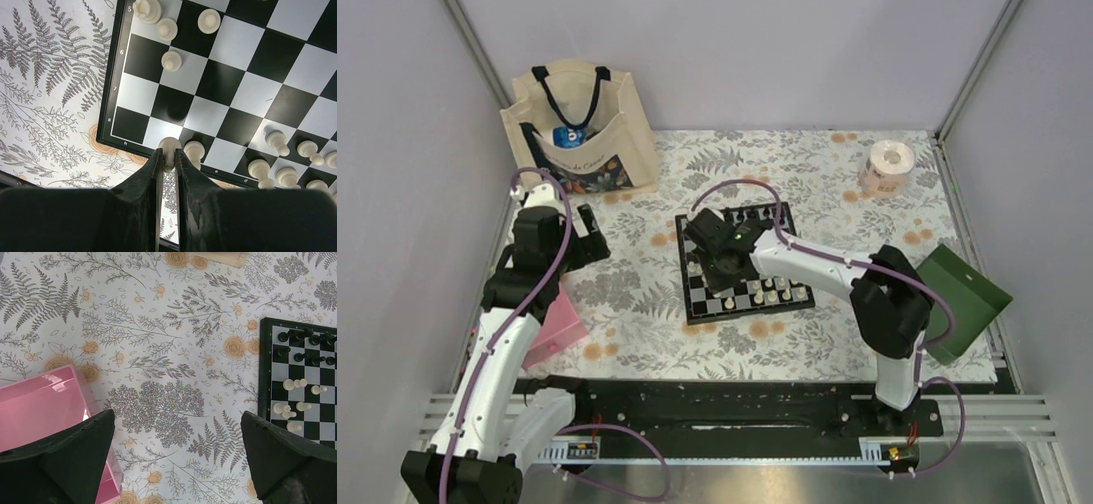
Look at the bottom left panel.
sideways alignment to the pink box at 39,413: 19.7 cm to the left
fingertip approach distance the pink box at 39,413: 8.6 cm
